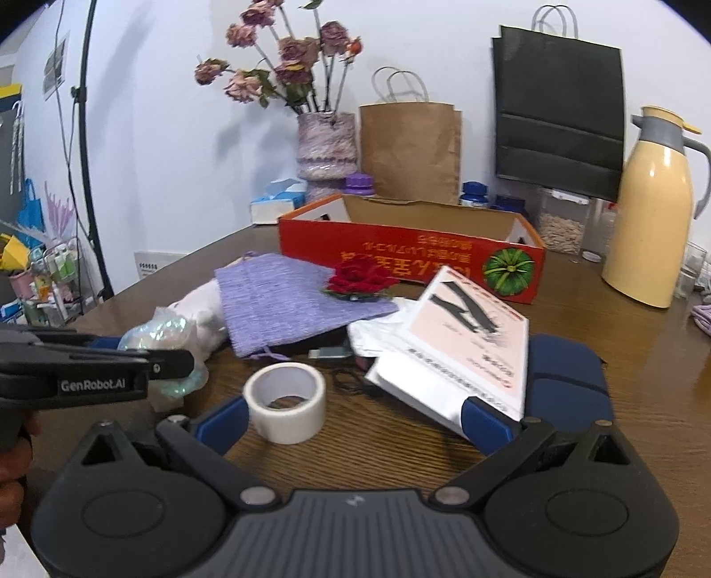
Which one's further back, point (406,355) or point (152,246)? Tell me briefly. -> Probably point (152,246).
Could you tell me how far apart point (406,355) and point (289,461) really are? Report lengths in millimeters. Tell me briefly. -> approx 91mm
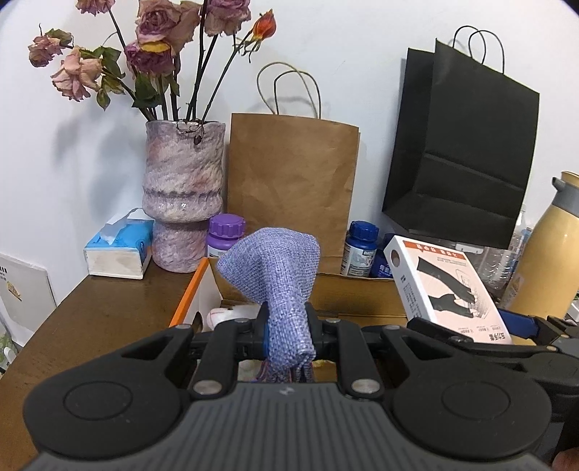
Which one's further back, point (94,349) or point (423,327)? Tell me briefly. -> Probably point (94,349).
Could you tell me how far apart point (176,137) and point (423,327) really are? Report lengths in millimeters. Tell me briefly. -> approx 345mm
